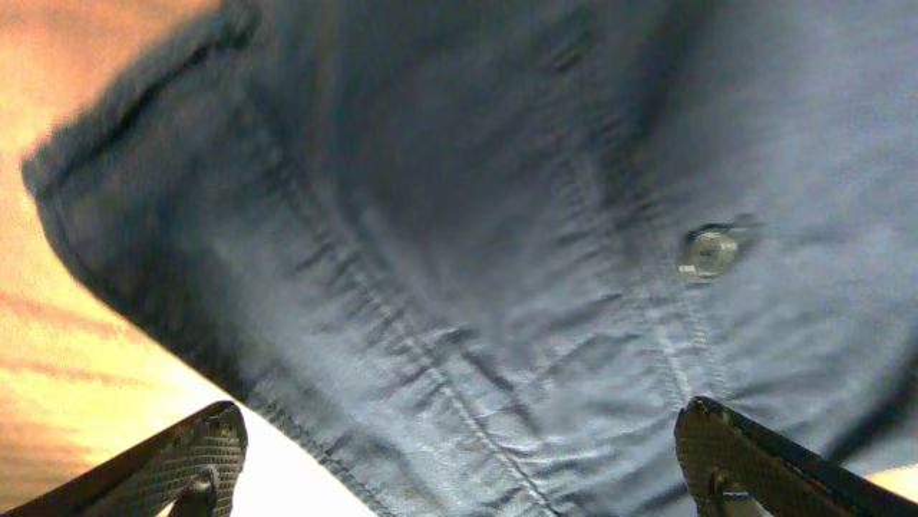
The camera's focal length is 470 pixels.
Before approaching the small button at (712, 249), the arm must first move 7.9 centimeters right and 1.1 centimeters up.
Only counting the approach direction, the small button at (712, 249) is forward of the fingertip plane by 6.2 centimeters.
